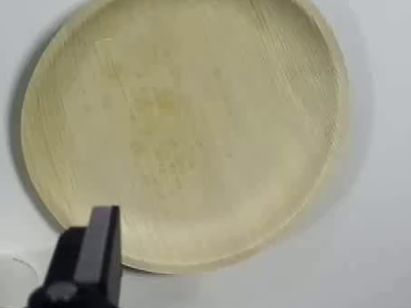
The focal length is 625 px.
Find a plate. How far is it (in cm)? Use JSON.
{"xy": [188, 115], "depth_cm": 48.8}
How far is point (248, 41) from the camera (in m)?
0.470
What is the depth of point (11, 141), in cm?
47.7
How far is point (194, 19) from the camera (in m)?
0.457
